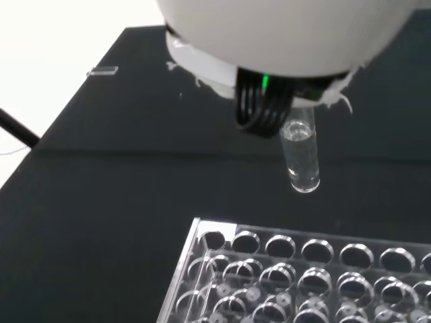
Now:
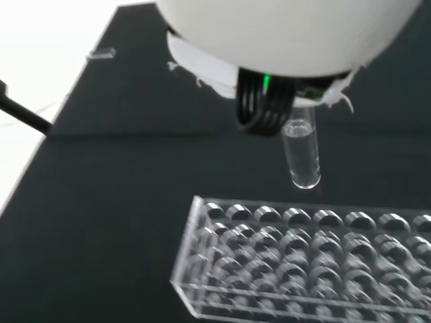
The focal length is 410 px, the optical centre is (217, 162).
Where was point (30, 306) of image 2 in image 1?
out of view
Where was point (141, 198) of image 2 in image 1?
[131, 223]
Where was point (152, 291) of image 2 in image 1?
out of view
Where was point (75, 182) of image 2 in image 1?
[57, 201]
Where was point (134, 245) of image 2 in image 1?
[116, 277]
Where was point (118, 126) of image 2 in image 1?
[113, 143]
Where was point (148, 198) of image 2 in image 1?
[138, 224]
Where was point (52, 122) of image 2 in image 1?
[41, 136]
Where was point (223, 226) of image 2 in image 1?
[225, 261]
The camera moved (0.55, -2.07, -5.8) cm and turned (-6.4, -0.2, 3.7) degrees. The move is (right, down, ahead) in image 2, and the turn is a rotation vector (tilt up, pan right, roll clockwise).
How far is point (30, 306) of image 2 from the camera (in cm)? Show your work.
Same point in image 1: out of view, so can't triangulate
Depth ≈ 39.9 cm
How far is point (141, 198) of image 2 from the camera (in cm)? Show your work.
Same point in image 1: (131, 223)
Lens distortion: small
With the camera's turn undone = (131, 223) rotated by (6.4, 0.2, -3.7) degrees = (136, 182)
Shift in y = 182 - 198 = -16 px
Pixels from centre = 182 - 162 = 20 px
Depth = (focal length * move down - pixels from centre * move ahead) / shift = (410 * (-2.07) - 20 * (-5.8)) / (-16) = (-848.7 - (-116)) / (-16) = -732.7 / (-16) = 45.8 cm
